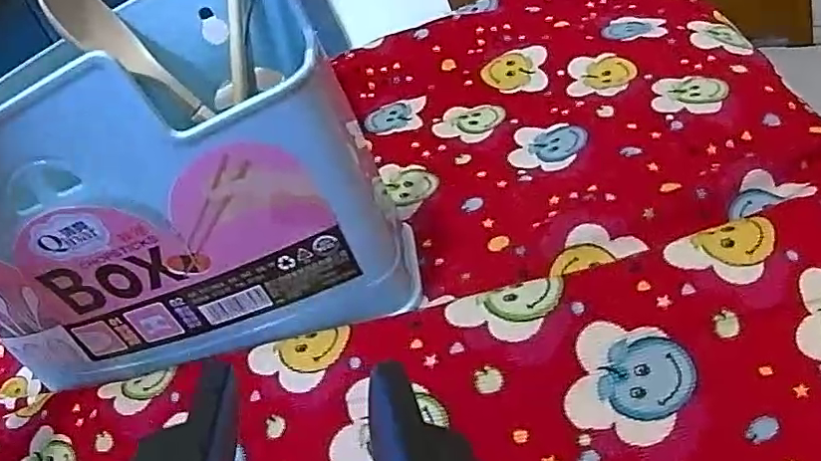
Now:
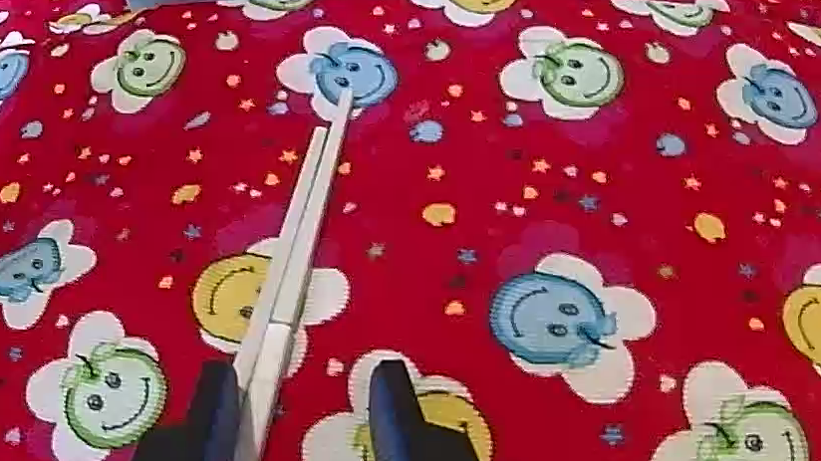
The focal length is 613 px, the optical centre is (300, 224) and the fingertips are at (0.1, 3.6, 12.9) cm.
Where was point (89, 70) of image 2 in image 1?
out of view
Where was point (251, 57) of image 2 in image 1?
[122, 458]
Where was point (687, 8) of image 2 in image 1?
[532, 290]
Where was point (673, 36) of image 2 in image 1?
[510, 345]
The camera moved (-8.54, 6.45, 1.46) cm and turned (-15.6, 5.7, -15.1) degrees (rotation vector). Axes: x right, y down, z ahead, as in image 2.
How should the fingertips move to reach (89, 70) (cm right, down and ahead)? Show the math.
In image 1: out of view, so can't triangulate
Estimated depth ≈ 22.1 cm
Right of the camera ≈ -8.1 cm
Down from the camera ≈ -6.0 cm
From the fingertips = (right, down, depth) - fingertips = (-8.1, -6.0, 22.1) - (0.1, 3.6, 12.9) = (-8.2, -9.6, 9.2) cm
If I closed now, would that point be between the fingertips? no
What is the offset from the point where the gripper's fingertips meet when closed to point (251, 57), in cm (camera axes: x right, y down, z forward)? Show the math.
In image 1: (122, 458)
Lens distortion: too large to triangulate
Estimated depth ≈ 20.5 cm
Right of the camera ≈ -1.7 cm
Down from the camera ≈ -5.8 cm
From the fingertips = (right, down, depth) - fingertips = (-1.7, -5.8, 20.5) - (0.1, 3.6, 12.9) = (-1.8, -9.4, 7.6) cm
If I closed now, would that point be between the fingertips? no
